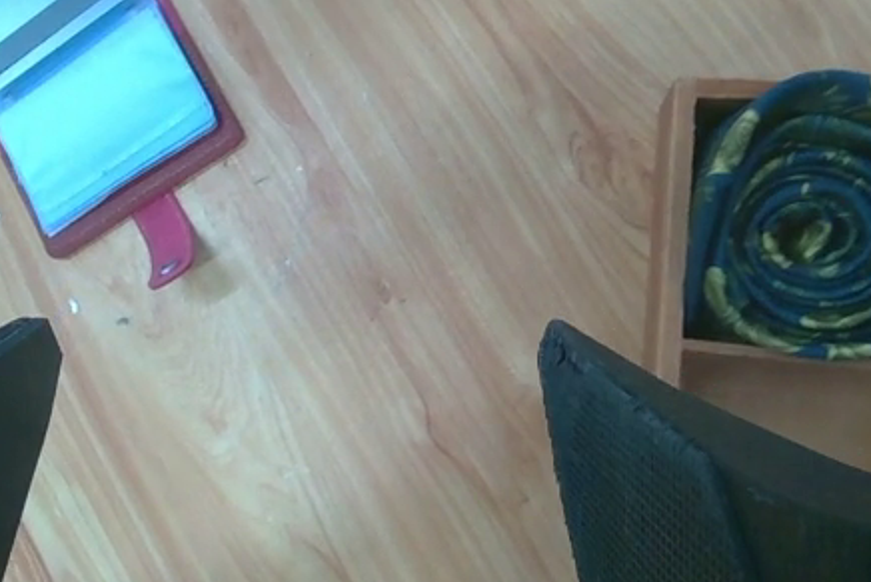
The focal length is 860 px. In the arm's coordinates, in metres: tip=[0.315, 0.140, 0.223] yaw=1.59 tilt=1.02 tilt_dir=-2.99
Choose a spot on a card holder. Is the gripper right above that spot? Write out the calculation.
Card holder: pixel (56, 21)
Where the gripper would land: (413, 346)
Gap right in the image ~ -0.158 m
Gap up in the image ~ 0.145 m
Image right, in the arm's axes = (cos(yaw), sin(yaw)) = (cos(1.59), sin(1.59)) = (-0.019, 1.000)
Image up, in the arm's axes = (-sin(yaw), cos(yaw)) = (-1.000, -0.019)
Move = gap right * image right + gap up * image up = -0.158 * (-0.019, 1.000) + 0.145 * (-1.000, -0.019) = (-0.142, -0.161) m
Target = tip + move = (0.315, 0.140) + (-0.142, -0.161) = (0.173, -0.021) m
Distance to move = sqrt((-0.142)**2 + (-0.161)**2) = 0.215 m
Lined up (within 0.02 m)? 0.215 >= 0.02, so no
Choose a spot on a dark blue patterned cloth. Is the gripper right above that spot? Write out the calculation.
Dark blue patterned cloth: pixel (838, 211)
Where the gripper would land: (413, 346)
Gap right in the image ~ 0.144 m
Gap up in the image ~ 0.042 m
Image right, in the arm's axes = (cos(yaw), sin(yaw)) = (cos(1.59), sin(1.59)) = (-0.019, 1.000)
Image up, in the arm's axes = (-sin(yaw), cos(yaw)) = (-1.000, -0.019)
Move = gap right * image right + gap up * image up = 0.144 * (-0.019, 1.000) + 0.042 * (-1.000, -0.019) = (-0.045, 0.143) m
Target = tip + move = (0.315, 0.140) + (-0.045, 0.143) = (0.270, 0.283) m
Distance to move = sqrt((-0.045)**2 + 0.143**2) = 0.150 m
Lined up (within 0.02 m)? 0.150 >= 0.02, so no
